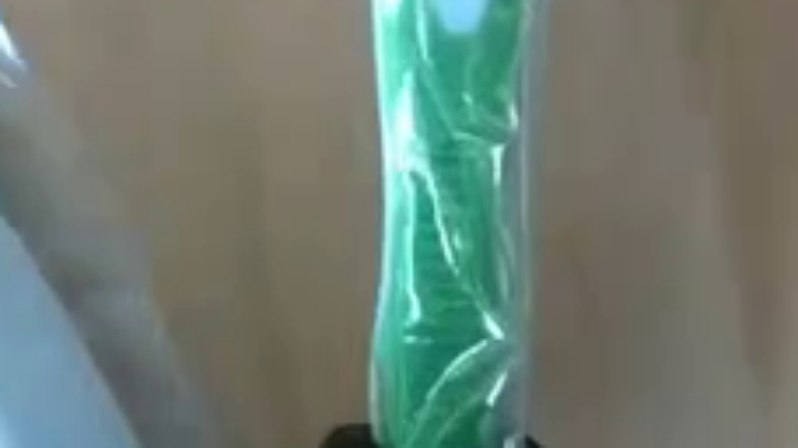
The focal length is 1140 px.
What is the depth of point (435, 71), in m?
0.097
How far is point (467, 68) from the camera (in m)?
0.097
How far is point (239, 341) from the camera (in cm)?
10.7
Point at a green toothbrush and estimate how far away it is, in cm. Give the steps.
Pixel: (449, 194)
Opposite edges: (379, 297), (526, 297)
Apparent span = 526 - 379 = 147 px
True span: about 1.3 cm
Depth = focal length * true span / apparent span = 1140 * 1.3 / 147 = 10.1 cm
